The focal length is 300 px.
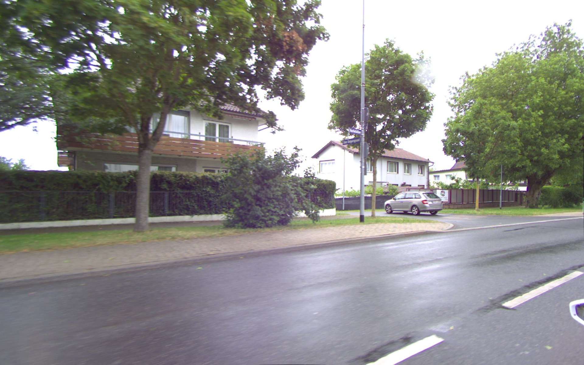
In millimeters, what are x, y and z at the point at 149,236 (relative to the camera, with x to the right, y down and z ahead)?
(-3457, 1178, 7150)

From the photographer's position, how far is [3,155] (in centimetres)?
5852

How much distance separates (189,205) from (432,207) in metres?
13.6

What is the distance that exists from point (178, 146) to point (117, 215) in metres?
5.45

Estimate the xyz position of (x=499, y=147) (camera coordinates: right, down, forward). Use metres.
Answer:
(13.89, -2.42, 20.23)

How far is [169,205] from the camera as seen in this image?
1286 centimetres

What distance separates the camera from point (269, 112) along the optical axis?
9.68m

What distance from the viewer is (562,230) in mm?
9939

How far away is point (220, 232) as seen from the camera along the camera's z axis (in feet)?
25.7

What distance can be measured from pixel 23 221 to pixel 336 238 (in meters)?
10.2

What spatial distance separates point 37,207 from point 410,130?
595 inches

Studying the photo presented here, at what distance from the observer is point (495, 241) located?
763 cm

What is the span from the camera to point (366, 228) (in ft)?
29.1

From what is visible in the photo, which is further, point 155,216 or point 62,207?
point 155,216

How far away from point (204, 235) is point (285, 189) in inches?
146

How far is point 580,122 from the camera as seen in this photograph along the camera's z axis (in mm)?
22322

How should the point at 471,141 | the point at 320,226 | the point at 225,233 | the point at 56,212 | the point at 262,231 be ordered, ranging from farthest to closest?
the point at 471,141
the point at 56,212
the point at 320,226
the point at 262,231
the point at 225,233

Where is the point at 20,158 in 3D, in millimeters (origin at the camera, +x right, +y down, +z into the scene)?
(-54667, -5145, 59858)

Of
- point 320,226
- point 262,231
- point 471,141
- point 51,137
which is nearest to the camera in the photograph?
point 262,231

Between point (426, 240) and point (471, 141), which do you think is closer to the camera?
point (426, 240)

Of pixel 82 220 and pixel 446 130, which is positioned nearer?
pixel 82 220

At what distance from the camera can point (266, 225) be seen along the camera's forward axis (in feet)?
32.0

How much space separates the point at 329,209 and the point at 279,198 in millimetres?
8306
